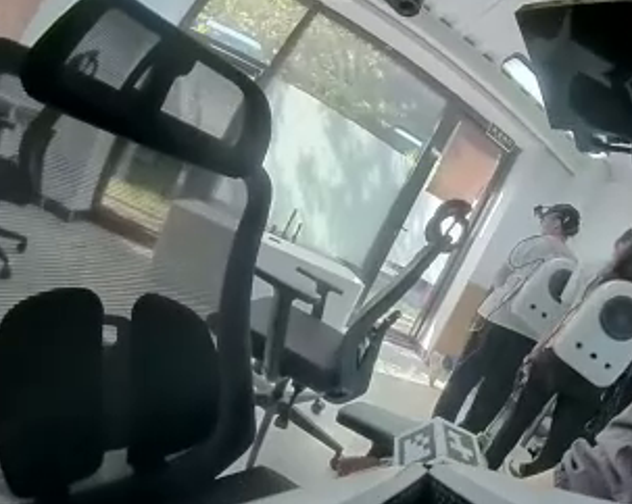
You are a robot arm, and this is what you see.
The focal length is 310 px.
Question: Who's farther from the camera here, pixel x=157, y=396 or pixel x=343, y=378?
Answer: Pixel x=343, y=378.

Question: Does pixel x=585, y=205 or pixel x=176, y=378 sit farther from the camera?
Answer: Pixel x=585, y=205.

Question: How far into the scene is pixel x=411, y=332, counting from the camera?
Answer: 3.34 m.

Question: Need depth of pixel x=351, y=180 from the camera.
Answer: 3.09 m.

Question: camera to pixel x=445, y=34 distance pls
Answer: 2.50 m.

Question: For the log: distance between pixel x=351, y=180 and pixel x=411, y=332?
Answer: 1.77 m.

Question: Estimate the real-world distance between pixel x=176, y=378 and pixel x=445, y=34.
Answer: 3.24 m.

